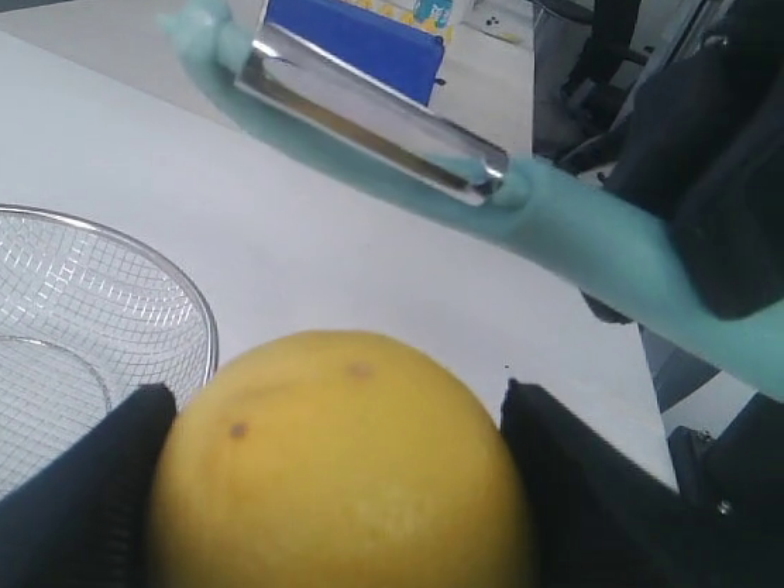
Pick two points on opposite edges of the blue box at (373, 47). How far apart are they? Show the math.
Physical size ≈ 26.8 cm
Edges: (267, 6), (437, 73)
Size in pixels = √((437 − 267)² + (73 − 6)²) = 183 px
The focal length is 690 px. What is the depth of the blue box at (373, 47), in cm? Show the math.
Distance from the camera = focal length × physical size ÷ size in pixels = 690 × 26.8 ÷ 183 = 101.0 cm
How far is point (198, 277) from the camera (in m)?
0.49
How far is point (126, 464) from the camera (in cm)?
9.0
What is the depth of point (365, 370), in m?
0.10
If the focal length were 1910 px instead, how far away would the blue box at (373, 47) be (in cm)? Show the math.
Distance from the camera = focal length × physical size ÷ size in pixels = 1910 × 26.8 ÷ 183 = 279.7 cm
